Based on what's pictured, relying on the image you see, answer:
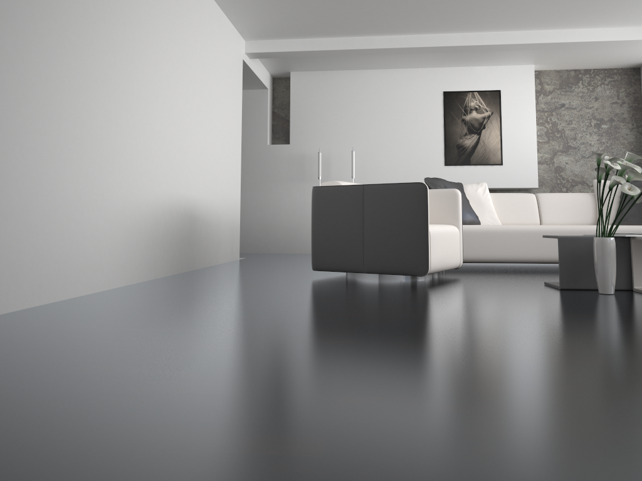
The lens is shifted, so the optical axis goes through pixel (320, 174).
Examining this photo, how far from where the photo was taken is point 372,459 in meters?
0.88

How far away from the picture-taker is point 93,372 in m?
1.39

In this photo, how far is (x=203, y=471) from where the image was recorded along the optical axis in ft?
2.74

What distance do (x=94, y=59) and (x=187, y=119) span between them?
1.47 meters

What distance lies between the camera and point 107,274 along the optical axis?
3.18m

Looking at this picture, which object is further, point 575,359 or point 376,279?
point 376,279

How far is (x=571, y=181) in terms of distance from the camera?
7363 mm

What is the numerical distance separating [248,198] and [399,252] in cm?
419

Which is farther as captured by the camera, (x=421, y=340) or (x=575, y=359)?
(x=421, y=340)

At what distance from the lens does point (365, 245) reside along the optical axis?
12.4ft

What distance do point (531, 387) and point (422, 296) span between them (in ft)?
5.42

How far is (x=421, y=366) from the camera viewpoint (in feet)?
4.79

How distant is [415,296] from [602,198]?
116 cm

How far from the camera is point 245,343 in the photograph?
1.74m

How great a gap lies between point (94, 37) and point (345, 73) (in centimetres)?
482

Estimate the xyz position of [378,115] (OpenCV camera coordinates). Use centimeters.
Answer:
(78, -80, 746)

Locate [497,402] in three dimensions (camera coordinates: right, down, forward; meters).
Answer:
(0.37, 0.48, 1.17)

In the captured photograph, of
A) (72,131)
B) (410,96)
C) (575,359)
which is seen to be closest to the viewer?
(575,359)

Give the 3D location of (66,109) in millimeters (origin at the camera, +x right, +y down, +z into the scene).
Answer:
(-1281, -328, 2782)

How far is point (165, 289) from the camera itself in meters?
3.20

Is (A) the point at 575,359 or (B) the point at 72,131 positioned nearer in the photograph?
(A) the point at 575,359

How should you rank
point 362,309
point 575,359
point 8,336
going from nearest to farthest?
point 575,359 < point 8,336 < point 362,309

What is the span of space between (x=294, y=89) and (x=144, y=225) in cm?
432
